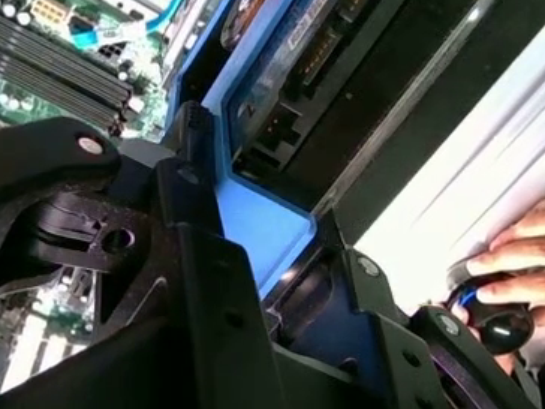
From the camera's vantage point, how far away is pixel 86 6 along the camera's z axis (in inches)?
13.46

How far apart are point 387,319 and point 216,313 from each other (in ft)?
0.125

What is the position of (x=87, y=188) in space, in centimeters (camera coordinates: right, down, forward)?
(-3.3, -0.3, 10.2)

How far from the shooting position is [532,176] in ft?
1.492

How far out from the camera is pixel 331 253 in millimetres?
134

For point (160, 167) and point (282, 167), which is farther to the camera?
point (282, 167)

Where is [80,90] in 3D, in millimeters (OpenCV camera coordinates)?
(-121, -72, 362)

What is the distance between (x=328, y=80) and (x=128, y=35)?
0.198 meters

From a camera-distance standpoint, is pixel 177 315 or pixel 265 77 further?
pixel 265 77

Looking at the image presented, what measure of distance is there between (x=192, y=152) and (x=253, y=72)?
0.033 m

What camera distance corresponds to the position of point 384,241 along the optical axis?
47.5cm

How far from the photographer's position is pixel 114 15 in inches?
13.75

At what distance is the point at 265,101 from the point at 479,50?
108 millimetres

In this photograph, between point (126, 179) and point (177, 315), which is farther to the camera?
point (126, 179)

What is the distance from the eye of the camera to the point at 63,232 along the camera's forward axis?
0.103 metres

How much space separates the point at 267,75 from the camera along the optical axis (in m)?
0.146

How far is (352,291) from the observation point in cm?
11.8

